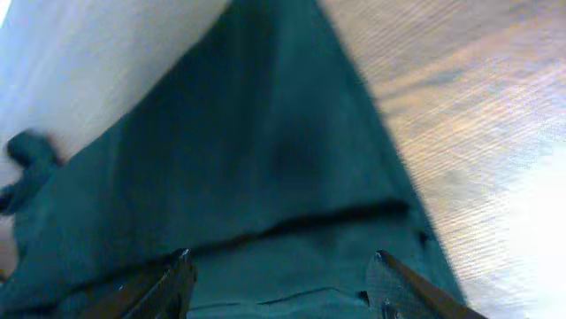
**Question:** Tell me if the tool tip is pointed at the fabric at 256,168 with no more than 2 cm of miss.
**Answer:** no

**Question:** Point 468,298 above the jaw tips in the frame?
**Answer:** no

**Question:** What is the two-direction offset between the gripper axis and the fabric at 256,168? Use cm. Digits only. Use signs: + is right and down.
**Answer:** -1.9, 2.7

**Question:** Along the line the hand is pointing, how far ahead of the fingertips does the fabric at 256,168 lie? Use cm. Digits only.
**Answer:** 12.5

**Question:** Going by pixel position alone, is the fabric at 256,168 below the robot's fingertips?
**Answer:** no

